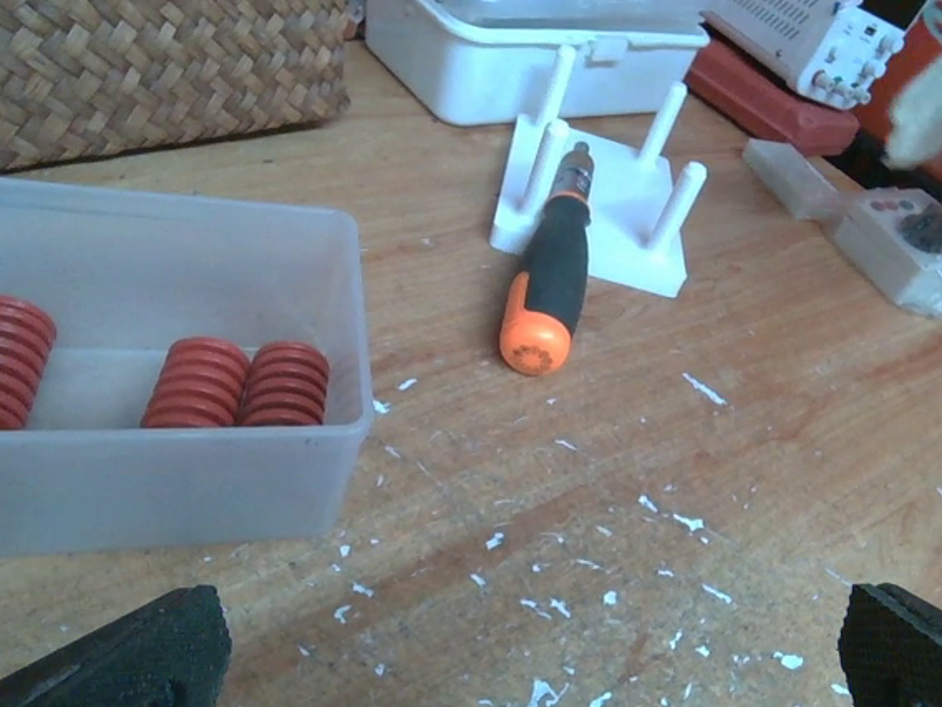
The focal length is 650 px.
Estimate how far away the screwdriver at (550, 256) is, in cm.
33.0
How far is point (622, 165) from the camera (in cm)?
46.6
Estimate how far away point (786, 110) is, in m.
0.582
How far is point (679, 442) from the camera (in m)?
0.315
